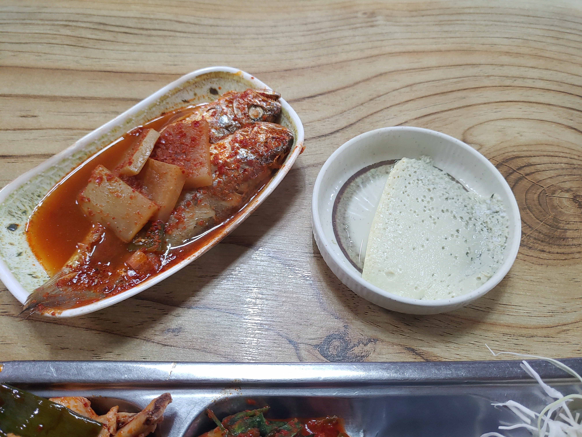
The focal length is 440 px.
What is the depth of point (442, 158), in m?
0.251
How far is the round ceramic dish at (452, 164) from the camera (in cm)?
26.5
